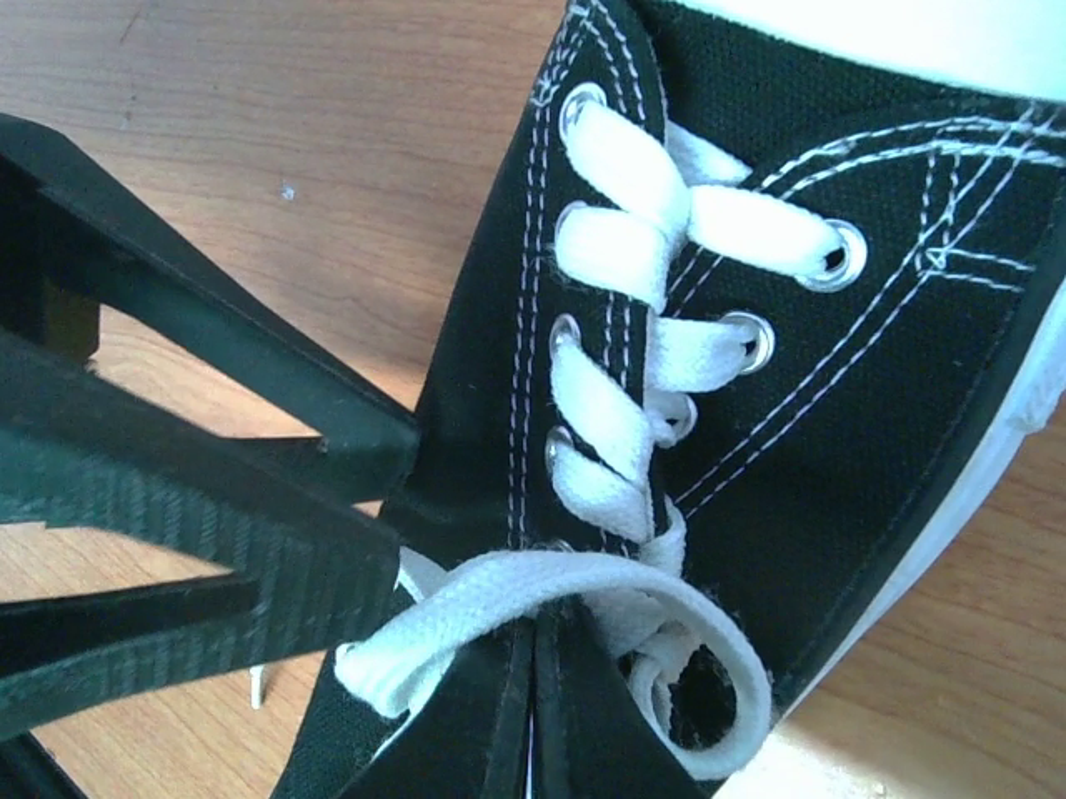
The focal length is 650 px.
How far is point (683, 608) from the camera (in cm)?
8.3
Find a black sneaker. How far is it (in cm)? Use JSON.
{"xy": [753, 345], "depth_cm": 9.1}
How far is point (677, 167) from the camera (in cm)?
8.8
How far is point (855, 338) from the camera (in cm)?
8.5
